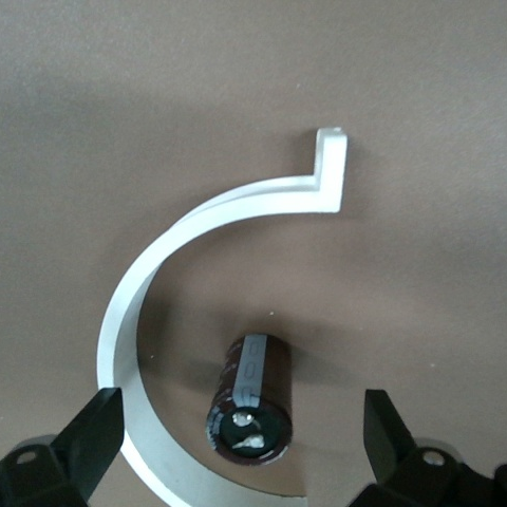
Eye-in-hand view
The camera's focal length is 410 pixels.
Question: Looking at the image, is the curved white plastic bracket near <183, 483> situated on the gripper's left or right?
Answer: left

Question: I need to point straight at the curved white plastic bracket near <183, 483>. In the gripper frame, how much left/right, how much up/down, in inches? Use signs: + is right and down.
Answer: [-1.1, 1.5]

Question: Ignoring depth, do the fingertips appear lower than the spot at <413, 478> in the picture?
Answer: no

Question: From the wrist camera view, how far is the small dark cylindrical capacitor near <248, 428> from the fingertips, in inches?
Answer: 1.1

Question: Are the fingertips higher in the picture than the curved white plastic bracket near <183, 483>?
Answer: yes

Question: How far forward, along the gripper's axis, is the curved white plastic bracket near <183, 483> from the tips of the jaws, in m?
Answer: 0.013

